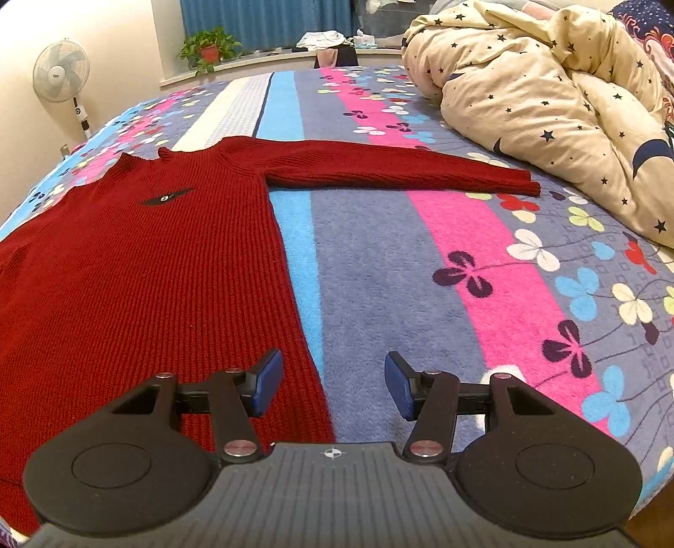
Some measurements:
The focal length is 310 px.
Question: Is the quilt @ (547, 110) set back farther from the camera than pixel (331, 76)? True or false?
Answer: false

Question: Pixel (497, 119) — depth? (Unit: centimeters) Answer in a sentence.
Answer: Pixel (497, 119) lies at roughly 46.9 cm from the camera.

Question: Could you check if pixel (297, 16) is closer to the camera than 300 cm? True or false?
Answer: true

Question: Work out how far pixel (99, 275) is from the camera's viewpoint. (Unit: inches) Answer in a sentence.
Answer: Seen from the camera, pixel (99, 275) lies at a depth of 11.5 in.

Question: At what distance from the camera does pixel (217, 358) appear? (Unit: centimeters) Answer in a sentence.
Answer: Looking through the camera, pixel (217, 358) is about 22.4 cm away.

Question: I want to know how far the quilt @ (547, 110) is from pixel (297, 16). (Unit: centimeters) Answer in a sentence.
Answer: As the crow flies, the quilt @ (547, 110) to pixel (297, 16) is 237.1 cm.

